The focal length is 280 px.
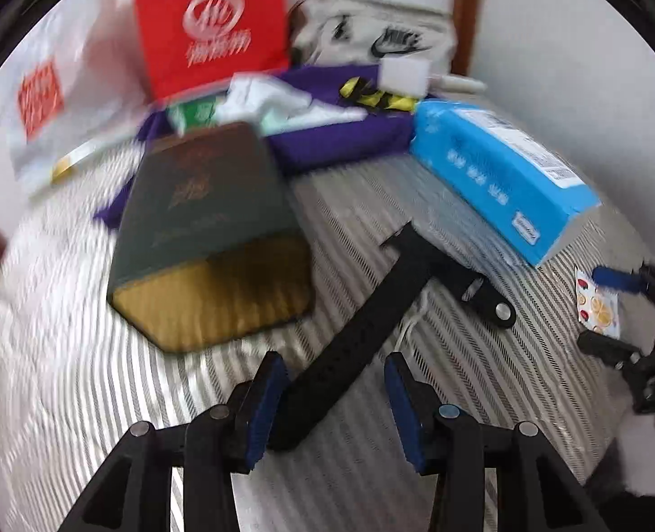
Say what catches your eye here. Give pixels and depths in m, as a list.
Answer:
- black strap (361, 332): 0.131 m
- striped bedspread (338, 471): 0.092 m

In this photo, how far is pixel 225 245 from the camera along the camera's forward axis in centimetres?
8.3

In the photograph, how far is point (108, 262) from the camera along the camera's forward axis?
163mm

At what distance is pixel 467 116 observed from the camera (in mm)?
181

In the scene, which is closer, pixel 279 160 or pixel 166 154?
pixel 166 154

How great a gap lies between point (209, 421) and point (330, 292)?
94 millimetres

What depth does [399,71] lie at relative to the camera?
273 millimetres

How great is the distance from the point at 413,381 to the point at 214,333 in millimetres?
86

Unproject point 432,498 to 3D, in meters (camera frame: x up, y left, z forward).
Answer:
(-0.099, -0.045, 0.081)

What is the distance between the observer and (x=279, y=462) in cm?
9.4

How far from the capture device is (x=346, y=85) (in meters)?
0.291

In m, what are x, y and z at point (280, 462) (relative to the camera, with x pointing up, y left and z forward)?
(-0.082, 0.021, 0.094)

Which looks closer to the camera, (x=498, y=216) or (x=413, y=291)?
(x=413, y=291)

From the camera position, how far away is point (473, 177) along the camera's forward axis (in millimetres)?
183

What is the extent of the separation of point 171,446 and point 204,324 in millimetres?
54

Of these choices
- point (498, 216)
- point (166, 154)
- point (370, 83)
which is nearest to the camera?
point (166, 154)

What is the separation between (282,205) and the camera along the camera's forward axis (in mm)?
95

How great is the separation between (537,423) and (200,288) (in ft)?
0.566
